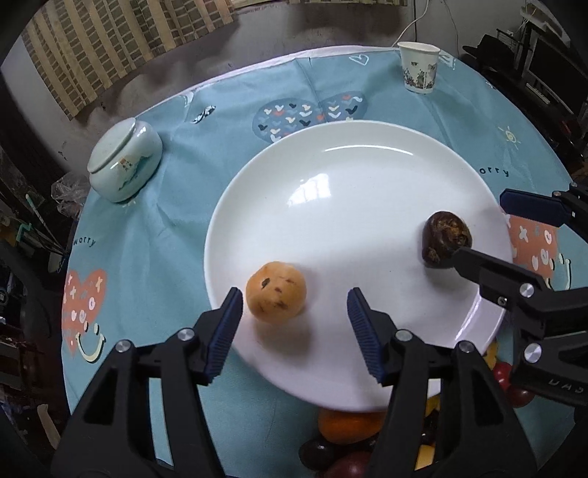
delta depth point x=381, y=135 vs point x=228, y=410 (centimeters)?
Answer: 6.8 centimeters more distance.
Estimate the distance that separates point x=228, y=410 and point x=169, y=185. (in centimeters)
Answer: Somewhere around 26.5 centimeters.
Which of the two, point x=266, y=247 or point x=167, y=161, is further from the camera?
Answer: Point x=167, y=161, I'd say.
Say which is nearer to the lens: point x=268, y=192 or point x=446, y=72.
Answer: point x=268, y=192
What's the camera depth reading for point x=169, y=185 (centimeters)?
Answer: 25.9 centimeters, roughly.
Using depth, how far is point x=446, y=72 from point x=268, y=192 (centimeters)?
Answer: Roughly 46.0 centimeters.
